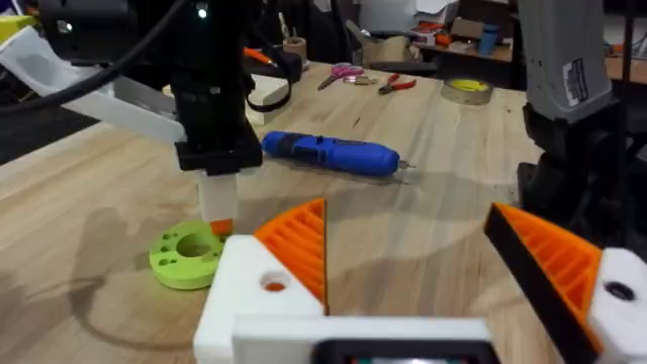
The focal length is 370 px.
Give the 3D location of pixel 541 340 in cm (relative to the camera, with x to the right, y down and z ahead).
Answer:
(19.2, 13.4, 32.0)

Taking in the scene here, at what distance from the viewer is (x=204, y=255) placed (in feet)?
1.193

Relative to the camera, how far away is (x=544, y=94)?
387 mm

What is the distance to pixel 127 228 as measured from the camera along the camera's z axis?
0.426 m

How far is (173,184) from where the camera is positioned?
504 millimetres

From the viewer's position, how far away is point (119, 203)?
464 mm

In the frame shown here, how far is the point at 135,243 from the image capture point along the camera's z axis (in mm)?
405

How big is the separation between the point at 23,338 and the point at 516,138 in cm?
72.1

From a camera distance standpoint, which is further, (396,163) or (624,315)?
(396,163)

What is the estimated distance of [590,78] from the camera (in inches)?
14.66

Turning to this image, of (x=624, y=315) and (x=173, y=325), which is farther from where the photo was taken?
(x=173, y=325)

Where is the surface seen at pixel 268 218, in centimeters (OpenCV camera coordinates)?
(-6.3, 4.0, 44.6)

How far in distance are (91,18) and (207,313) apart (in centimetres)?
21.1

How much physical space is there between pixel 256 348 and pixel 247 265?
0.041 m

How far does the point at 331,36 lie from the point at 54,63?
4.835 feet

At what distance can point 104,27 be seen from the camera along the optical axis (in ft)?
0.760

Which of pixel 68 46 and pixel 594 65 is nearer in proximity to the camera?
pixel 68 46

